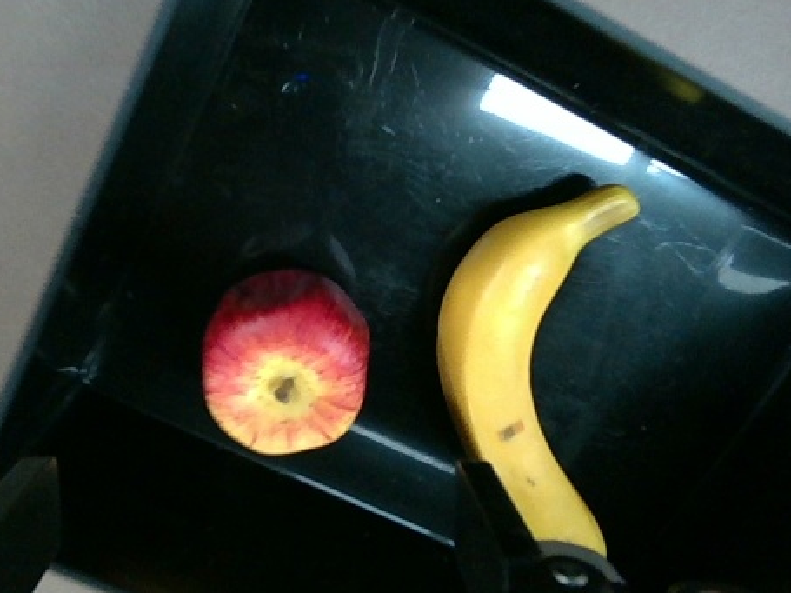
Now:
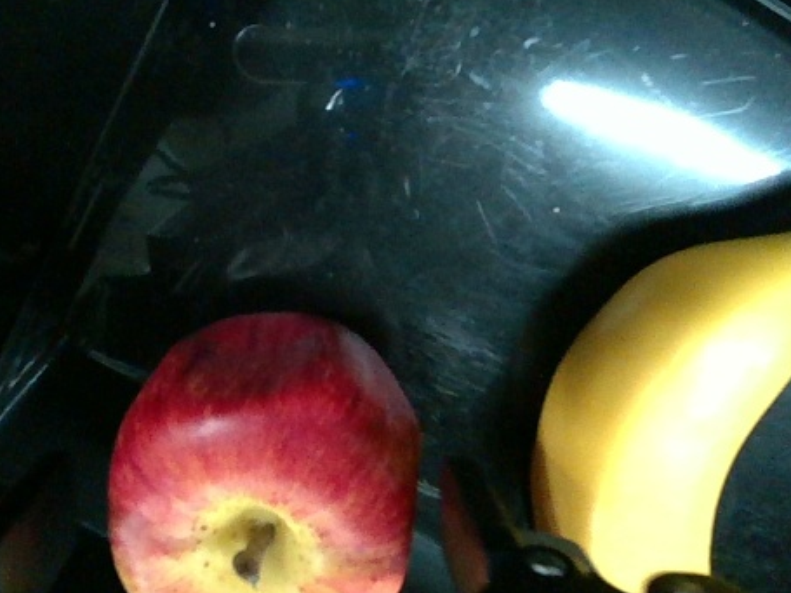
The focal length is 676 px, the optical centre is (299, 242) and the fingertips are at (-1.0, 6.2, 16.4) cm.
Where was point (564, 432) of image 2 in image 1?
[447, 325]
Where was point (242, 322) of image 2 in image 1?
[263, 276]
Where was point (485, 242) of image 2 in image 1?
[400, 222]
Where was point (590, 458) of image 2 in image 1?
[460, 336]
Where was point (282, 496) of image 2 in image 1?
[298, 353]
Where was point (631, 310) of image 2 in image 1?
[479, 253]
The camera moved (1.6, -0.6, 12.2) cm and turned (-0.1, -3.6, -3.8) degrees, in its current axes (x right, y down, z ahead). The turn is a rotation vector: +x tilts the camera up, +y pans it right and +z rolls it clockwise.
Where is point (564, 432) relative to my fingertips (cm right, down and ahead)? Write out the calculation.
Match in image 1: (447, 325)
Lens distortion: small
With the camera's turn undone = (447, 325) rotated by (0.1, 3.6, 3.8) degrees = (486, 336)
Disparity in y = 336 - 432 = -96 px
Pixels from centre = 336 - 242 = 94 px
Depth = (focal length * move down - pixels from centre * move ahead) / disparity = (676 * (-0.6) - 94 * 12.2) / (-96) = (-405.6 - 1146.8) / (-96) = -1552.4 / (-96) = 16.2 cm
Right of the camera = (x - centre x) * depth / focal length = (564 - 299) * 16.2 / 676 = 6.4 cm
Down from the camera = (y - centre y) * depth / focal length = (432 - 242) * 16.2 / 676 = 4.6 cm
Offset = (right, down, depth) - fingertips = (6.4, 4.6, 16.2) - (-1.0, 6.2, 16.4) = (7.4, -1.6, -0.2) cm
Would the fingertips close on that exact spot? no
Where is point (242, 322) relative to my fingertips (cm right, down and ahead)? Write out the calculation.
Match in image 1: (263, 276)
Lens distortion: small
With the camera's turn undone = (263, 276) rotated by (0.1, 3.6, 3.8) degrees = (303, 274)
Disparity in x = 303 - 242 = 61 px
Pixels from centre = 303 - 299 = 4 px
Depth = (focal length * move right - pixels from centre * move ahead) / disparity = (676 * 1.6 - 4 * 12.2) / 61 = (1081.6 - 48.8) / 61 = 1032.8 / 61 = 16.9 cm
Right of the camera = (x - centre x) * depth / focal length = (242 - 299) * 16.9 / 676 = -1.4 cm
Down from the camera = (y - centre y) * depth / focal length = (322 - 242) * 16.9 / 676 = 2.0 cm
Offset = (right, down, depth) - fingertips = (-1.4, 2.0, 16.9) - (-1.0, 6.2, 16.4) = (-0.4, -4.2, 0.5) cm
Would the fingertips close on that exact spot? no
